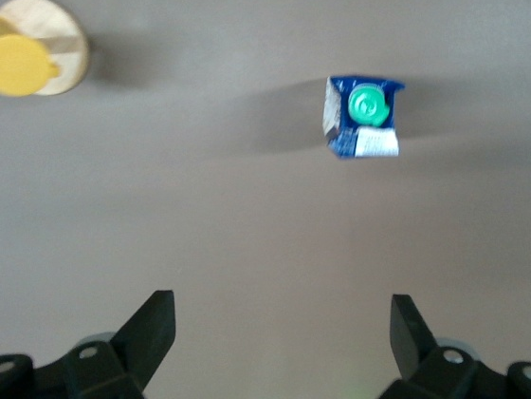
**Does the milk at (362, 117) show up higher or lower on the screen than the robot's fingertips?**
In the photo, the milk at (362, 117) appears higher than the robot's fingertips.

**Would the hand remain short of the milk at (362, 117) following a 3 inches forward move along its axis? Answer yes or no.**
Yes

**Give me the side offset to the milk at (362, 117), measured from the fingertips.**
Lining my fingers up with the milk at (362, 117) takes a sideways move of 2 inches to the right.

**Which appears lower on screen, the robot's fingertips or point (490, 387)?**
In the image, point (490, 387) appears lower than the robot's fingertips.

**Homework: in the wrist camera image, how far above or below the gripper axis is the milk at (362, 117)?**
In end-effector coordinates, the vertical delta from the gripper's pointing axis to the milk at (362, 117) is 4 inches up.

